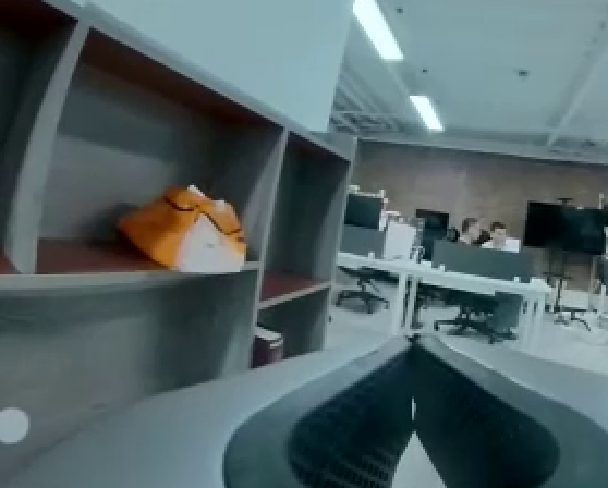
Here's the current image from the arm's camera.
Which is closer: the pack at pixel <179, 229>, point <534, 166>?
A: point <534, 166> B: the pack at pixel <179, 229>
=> B
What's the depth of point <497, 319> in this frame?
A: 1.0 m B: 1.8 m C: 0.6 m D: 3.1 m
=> D
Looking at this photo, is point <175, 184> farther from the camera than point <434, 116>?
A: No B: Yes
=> A
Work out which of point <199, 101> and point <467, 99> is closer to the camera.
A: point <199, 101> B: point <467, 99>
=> A
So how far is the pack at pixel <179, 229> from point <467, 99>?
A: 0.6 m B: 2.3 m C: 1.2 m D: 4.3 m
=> D
